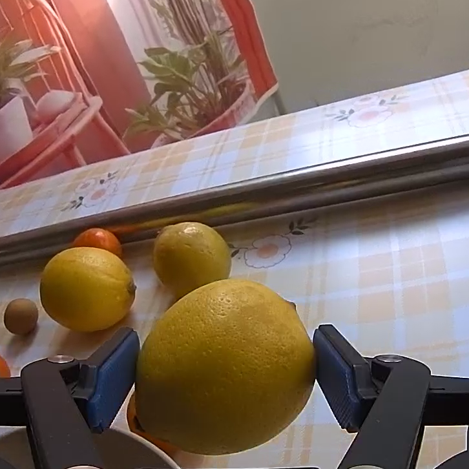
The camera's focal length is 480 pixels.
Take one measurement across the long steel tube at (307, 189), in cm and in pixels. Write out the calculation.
Actual span ~ 2.7 cm
Endpoints: (303, 168), (311, 209)
Span in pixels = sqrt((311 - 303)**2 + (209 - 168)**2) = 42 px
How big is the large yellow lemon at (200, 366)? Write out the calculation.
Actual span ~ 4.6 cm
Endpoints: (137, 366), (314, 366)
Span in pixels = 314 - 137 = 177 px
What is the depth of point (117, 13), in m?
0.891
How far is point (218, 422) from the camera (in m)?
0.113
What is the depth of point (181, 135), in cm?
106.5
